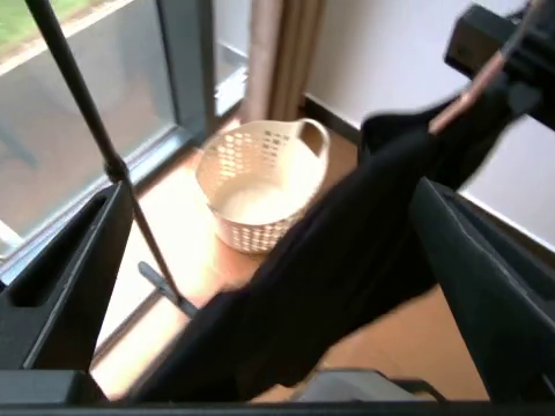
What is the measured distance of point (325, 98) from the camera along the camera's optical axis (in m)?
1.746

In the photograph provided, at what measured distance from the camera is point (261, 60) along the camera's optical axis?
1.273 m

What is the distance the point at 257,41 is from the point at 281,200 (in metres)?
0.609

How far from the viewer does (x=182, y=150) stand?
62.81 inches

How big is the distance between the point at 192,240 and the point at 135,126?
49.7 cm

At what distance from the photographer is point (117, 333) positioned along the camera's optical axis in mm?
1226

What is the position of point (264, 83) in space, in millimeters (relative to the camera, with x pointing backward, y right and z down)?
(-1351, -51, -447)

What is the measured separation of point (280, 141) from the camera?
139.6 cm

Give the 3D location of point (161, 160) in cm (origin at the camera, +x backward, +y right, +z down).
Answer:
(-151.9, -48.2, -19.9)

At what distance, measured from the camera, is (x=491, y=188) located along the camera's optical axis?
1512 millimetres

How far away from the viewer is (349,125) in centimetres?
174.9

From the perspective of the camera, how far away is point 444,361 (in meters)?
1.276

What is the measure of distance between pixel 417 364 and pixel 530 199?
0.735m

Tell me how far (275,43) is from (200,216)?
702 millimetres

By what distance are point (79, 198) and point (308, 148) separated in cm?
85.6

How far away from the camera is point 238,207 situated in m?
1.521

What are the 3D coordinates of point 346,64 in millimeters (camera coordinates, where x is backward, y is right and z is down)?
(-1550, 275, -585)

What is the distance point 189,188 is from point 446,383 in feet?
3.796
